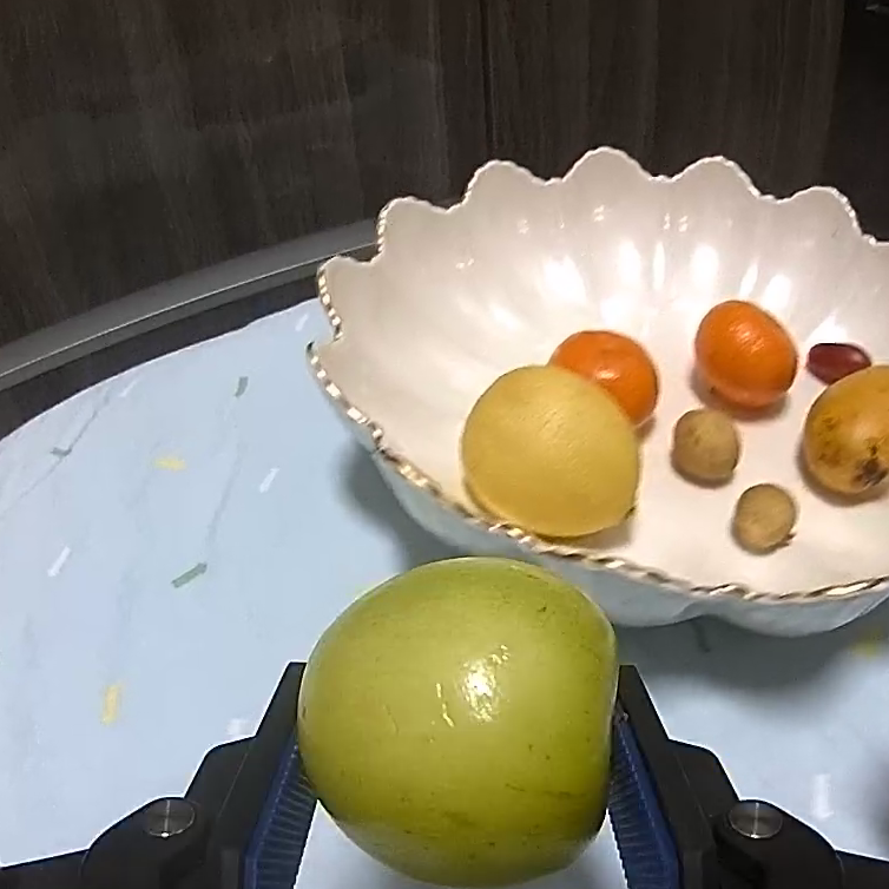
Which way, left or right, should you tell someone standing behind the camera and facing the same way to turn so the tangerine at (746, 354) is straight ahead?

right

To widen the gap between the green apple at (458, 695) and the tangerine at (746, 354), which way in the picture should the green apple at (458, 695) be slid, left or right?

left

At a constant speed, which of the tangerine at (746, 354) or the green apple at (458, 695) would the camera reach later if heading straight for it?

the tangerine

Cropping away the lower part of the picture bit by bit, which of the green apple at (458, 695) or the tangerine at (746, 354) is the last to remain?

the tangerine

